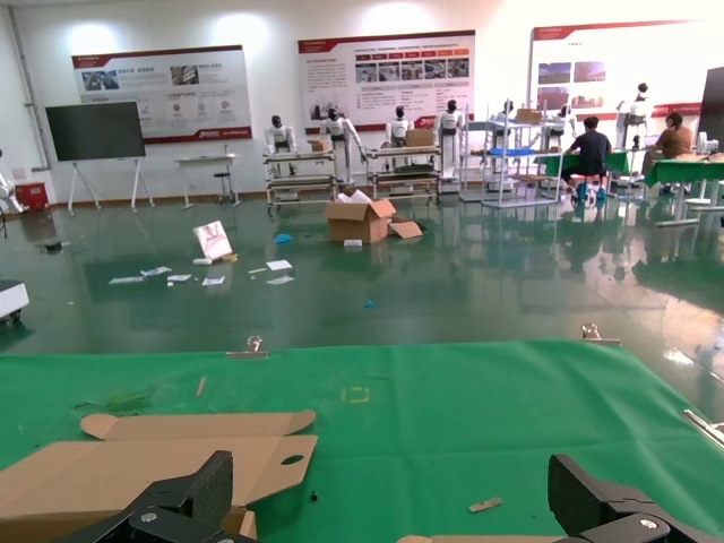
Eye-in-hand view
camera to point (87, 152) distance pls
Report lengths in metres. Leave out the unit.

6.21

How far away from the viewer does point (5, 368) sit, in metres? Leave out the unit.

0.75

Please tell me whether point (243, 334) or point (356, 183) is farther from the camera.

point (356, 183)

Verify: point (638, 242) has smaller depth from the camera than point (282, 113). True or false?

true

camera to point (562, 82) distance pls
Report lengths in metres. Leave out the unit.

6.01

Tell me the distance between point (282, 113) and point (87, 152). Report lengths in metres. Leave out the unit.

2.80

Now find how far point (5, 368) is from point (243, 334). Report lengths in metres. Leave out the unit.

2.01

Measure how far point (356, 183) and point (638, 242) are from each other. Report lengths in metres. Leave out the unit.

3.76

